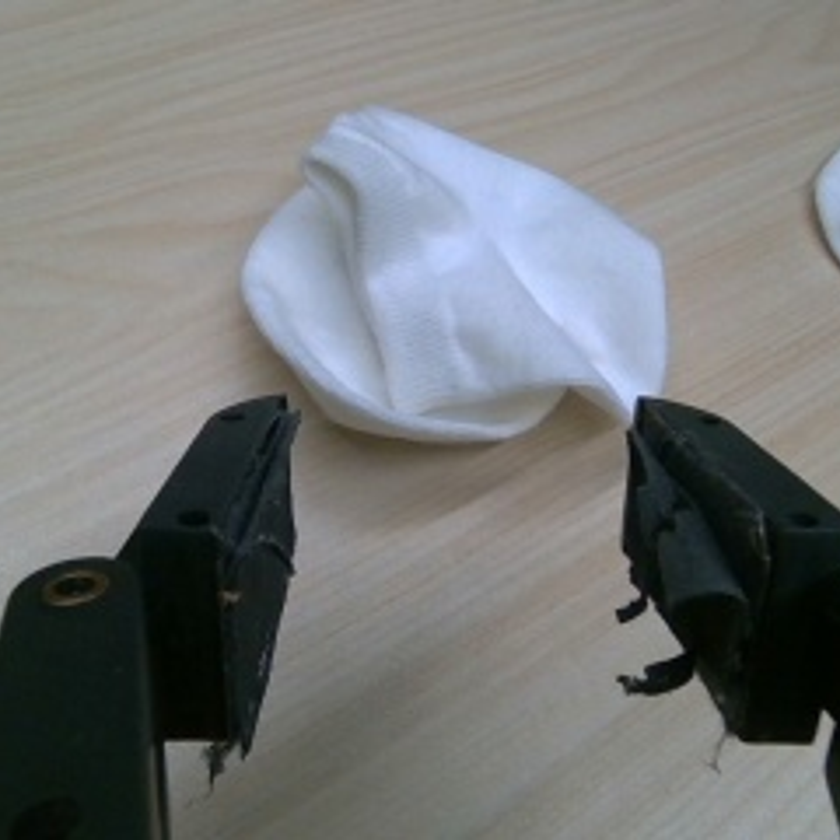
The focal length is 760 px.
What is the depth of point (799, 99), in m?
0.268
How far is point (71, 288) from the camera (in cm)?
17.1
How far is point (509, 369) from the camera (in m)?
0.150
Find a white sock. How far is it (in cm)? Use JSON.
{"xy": [453, 288], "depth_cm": 15.4}
